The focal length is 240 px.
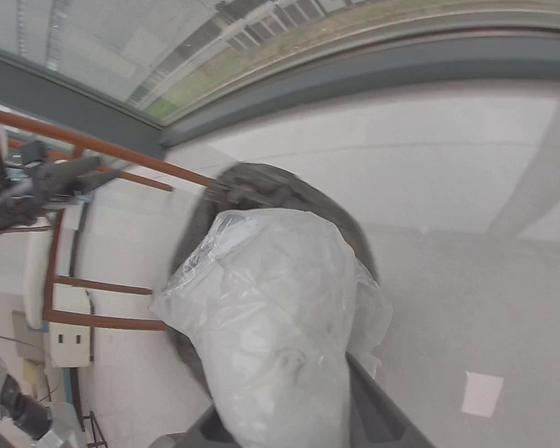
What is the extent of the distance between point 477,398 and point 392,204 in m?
0.350

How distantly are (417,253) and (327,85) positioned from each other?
0.407 meters

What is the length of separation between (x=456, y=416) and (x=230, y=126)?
0.928 m

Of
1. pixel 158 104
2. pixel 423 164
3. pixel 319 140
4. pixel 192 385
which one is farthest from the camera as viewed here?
pixel 158 104

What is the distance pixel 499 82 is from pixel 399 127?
0.221m

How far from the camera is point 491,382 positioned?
0.222m

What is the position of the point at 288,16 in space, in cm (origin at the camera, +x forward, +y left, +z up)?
(41.7, -0.8, 44.9)

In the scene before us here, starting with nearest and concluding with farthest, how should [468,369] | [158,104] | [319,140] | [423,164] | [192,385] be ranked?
[468,369] → [423,164] → [319,140] → [192,385] → [158,104]

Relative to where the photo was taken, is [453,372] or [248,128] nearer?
[453,372]

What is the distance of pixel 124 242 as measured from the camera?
1224mm

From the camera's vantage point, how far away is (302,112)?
0.569 meters

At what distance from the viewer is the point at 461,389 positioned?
24.7 centimetres

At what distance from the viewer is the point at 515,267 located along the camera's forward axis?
242mm

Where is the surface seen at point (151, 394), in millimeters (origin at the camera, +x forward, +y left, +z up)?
(774, 542, -682)

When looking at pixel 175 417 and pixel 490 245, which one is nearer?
pixel 490 245

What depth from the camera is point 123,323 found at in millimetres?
506

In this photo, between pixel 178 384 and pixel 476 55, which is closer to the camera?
pixel 476 55

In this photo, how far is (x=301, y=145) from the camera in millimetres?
547

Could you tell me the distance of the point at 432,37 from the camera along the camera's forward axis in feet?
1.099

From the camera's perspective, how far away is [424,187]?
356 mm

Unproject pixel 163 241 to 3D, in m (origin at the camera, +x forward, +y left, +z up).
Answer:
(0.894, 0.463, -0.067)

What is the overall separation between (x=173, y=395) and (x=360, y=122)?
3.273 feet

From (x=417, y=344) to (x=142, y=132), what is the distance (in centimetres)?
121.4
